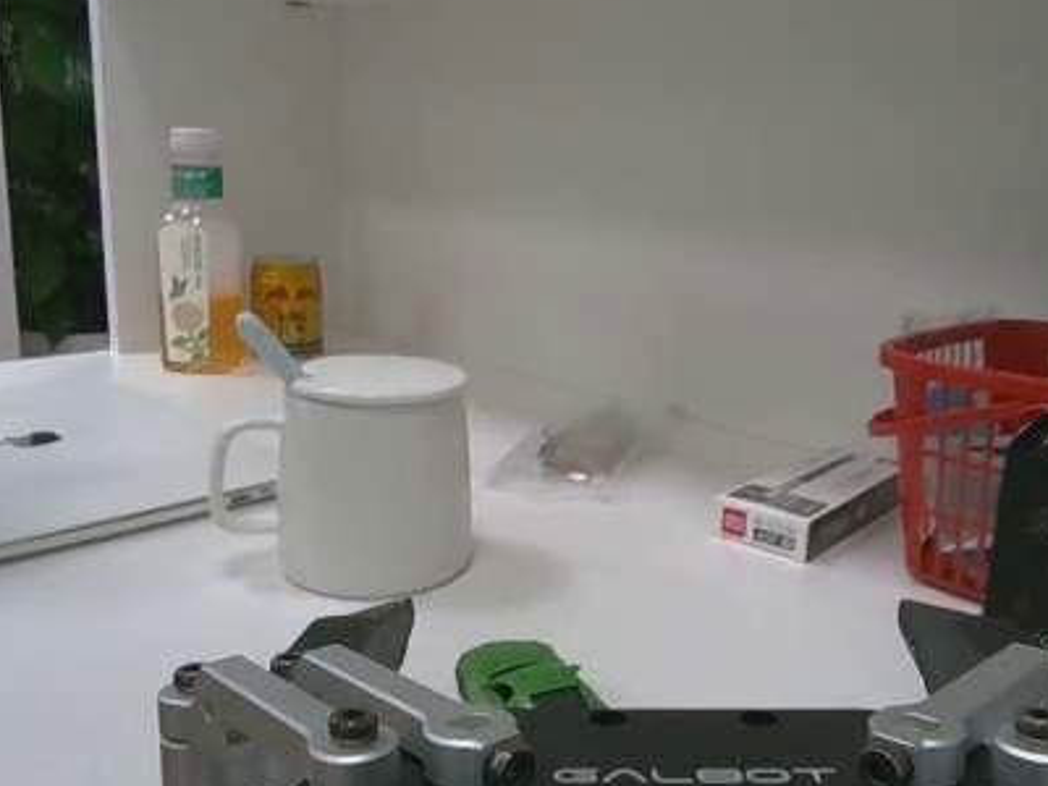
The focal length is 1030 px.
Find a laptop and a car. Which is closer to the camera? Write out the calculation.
Laptop: pixel (6, 470), depth ≈ 57.3 cm
Car: pixel (522, 672), depth ≈ 36.2 cm
Compare the depths: 36.2 < 57.3
Closer: car
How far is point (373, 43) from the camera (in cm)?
100.7
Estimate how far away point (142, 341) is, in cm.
94.8
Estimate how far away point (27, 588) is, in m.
0.46
